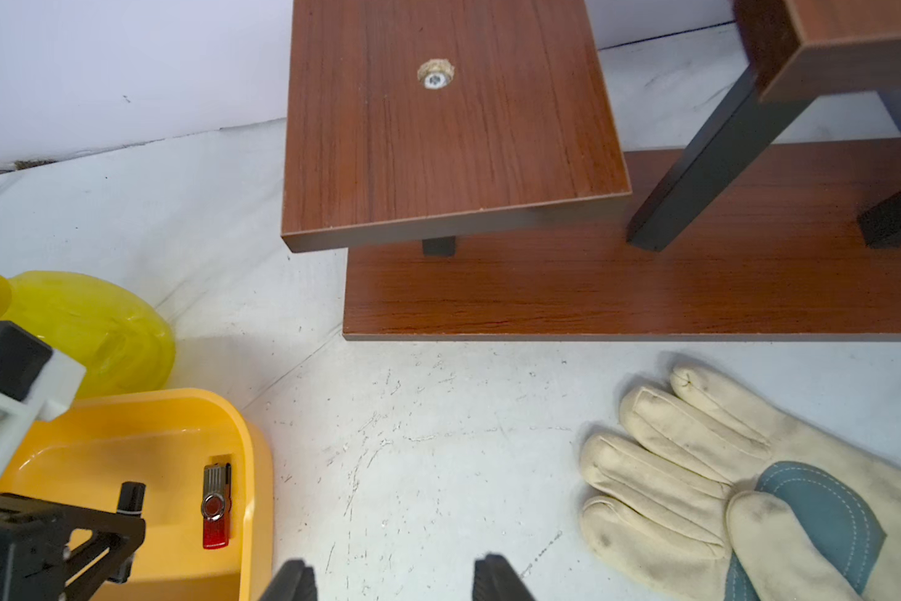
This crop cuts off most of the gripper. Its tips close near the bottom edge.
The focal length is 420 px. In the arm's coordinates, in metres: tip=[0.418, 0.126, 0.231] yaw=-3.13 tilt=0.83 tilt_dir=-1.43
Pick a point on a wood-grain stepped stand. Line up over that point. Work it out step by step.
Wood-grain stepped stand: at (444, 109)
Where the gripper would land: (433, 534)
Error right in the image ≈ 0.017 m
Error up in the image ≈ 0.179 m
Image right, in the arm's axes = (cos(yaw), sin(yaw)) = (cos(-3.13), sin(-3.13)) = (-1.000, -0.012)
Image up, in the arm's axes = (-sin(yaw), cos(yaw)) = (0.012, -1.000)
Move = error right × image right + error up × image up = 0.017 × (-1.000, -0.012) + 0.179 × (0.012, -1.000) = (-0.015, -0.179) m
New position = tip + move = (0.418, 0.126) + (-0.015, -0.179) = (0.403, -0.053) m
Distance to move = √((-0.015)² + (-0.179)²) = 0.180 m
Already lined up (within 0.02 m)? 0.180 ≥ 0.02, so no
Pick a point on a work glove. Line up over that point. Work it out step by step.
Work glove: at (734, 513)
Where the gripper would land: (433, 534)
Error right in the image ≈ 0.189 m
Error up in the image ≈ 0.016 m
Image right, in the arm's axes = (cos(yaw), sin(yaw)) = (cos(-3.13), sin(-3.13)) = (-1.000, -0.012)
Image up, in the arm's axes = (-sin(yaw), cos(yaw)) = (0.012, -1.000)
Move = error right × image right + error up × image up = 0.189 × (-1.000, -0.012) + 0.016 × (0.012, -1.000) = (-0.189, -0.018) m
New position = tip + move = (0.418, 0.126) + (-0.189, -0.018) = (0.229, 0.108) m
Distance to move = √((-0.189)² + (-0.018)²) = 0.190 m
Already lined up (within 0.02 m)? 0.190 ≥ 0.02, so no
